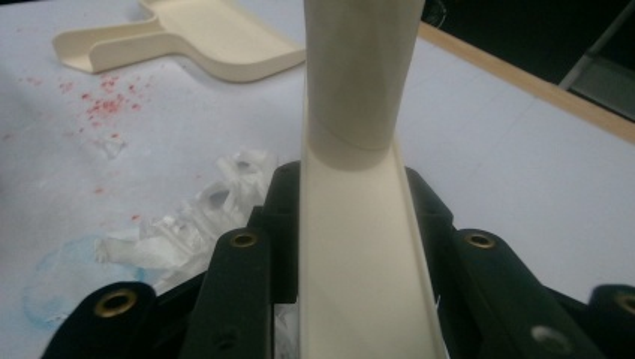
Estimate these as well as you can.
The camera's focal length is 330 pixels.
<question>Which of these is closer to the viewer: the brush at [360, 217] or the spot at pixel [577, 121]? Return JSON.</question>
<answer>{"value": "brush at [360, 217]"}</answer>
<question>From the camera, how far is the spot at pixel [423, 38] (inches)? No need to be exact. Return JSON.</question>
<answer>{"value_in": 16}</answer>
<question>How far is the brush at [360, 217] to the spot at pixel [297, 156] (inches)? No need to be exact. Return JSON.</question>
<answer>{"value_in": 6}</answer>
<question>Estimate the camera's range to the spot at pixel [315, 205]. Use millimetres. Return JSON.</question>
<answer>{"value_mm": 83}</answer>
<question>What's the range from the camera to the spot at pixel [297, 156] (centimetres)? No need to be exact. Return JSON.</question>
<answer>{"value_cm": 22}</answer>
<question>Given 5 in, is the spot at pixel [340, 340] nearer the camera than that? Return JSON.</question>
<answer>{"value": true}</answer>
